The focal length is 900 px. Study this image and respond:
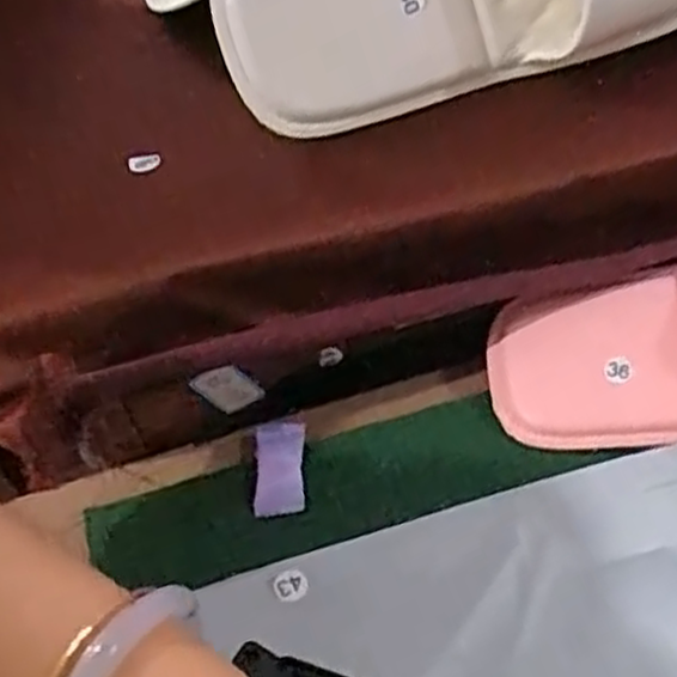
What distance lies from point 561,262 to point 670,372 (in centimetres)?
7.0

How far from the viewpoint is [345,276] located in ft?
1.201

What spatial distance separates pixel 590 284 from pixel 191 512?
0.678 feet

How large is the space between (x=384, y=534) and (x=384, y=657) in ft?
0.161

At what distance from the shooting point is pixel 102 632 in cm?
23.2

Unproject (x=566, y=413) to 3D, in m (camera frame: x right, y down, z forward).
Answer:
(0.104, 0.034, 0.396)

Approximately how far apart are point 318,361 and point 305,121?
10.9 centimetres

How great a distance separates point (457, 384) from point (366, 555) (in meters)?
0.104

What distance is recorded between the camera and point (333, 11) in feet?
1.202

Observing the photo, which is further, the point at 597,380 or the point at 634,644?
the point at 597,380

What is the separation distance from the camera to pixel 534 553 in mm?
356

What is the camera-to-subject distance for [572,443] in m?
0.394

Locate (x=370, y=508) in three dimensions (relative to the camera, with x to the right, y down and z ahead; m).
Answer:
(0.015, 0.075, 0.389)

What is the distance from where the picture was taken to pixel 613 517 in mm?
360

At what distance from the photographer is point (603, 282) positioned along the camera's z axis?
40.6cm

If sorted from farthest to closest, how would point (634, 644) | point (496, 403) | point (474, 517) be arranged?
point (496, 403)
point (474, 517)
point (634, 644)

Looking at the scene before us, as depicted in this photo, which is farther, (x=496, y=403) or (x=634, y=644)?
(x=496, y=403)

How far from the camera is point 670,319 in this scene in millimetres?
401

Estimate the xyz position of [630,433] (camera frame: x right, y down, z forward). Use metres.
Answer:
(0.130, 0.042, 0.386)

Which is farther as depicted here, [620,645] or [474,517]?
[474,517]

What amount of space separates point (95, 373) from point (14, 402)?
0.032m

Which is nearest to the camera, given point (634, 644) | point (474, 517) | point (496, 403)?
point (634, 644)

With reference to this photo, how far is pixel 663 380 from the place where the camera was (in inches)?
15.36
